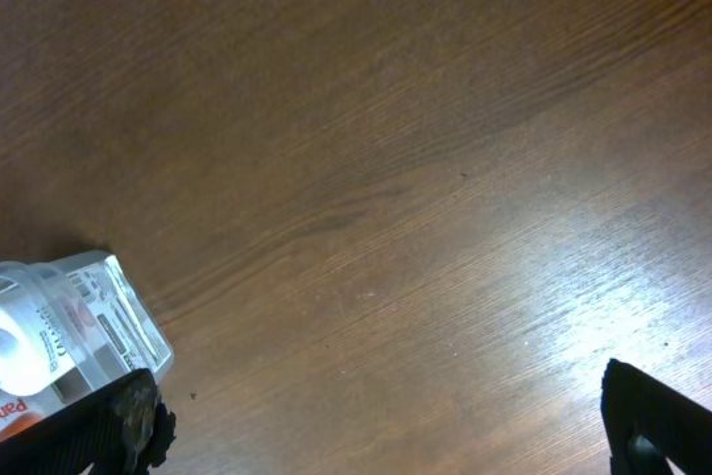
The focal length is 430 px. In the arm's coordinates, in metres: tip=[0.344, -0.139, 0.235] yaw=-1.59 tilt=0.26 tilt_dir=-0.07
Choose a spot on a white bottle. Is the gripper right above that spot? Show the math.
White bottle: at (11, 356)
Spot straight below the gripper: (360, 229)
Gap right in the image ≈ -0.200 m
Gap up in the image ≈ -0.060 m
Image right, in the arm's axes = (cos(yaw), sin(yaw)) = (cos(-1.59), sin(-1.59)) = (-0.019, -1.000)
Image up, in the arm's axes = (-sin(yaw), cos(yaw)) = (1.000, -0.019)
Move = gap right × image right + gap up × image up = -0.200 × (-0.019, -1.000) + (-0.060) × (1.000, -0.019) = (-0.056, 0.201) m
Goal = tip + move = (0.344, -0.139) + (-0.056, 0.201) = (0.288, 0.062) m
Distance to move = √((-0.056)² + 0.201²) = 0.209 m
Lined up (within 0.02 m)? 0.209 ≥ 0.02, so no
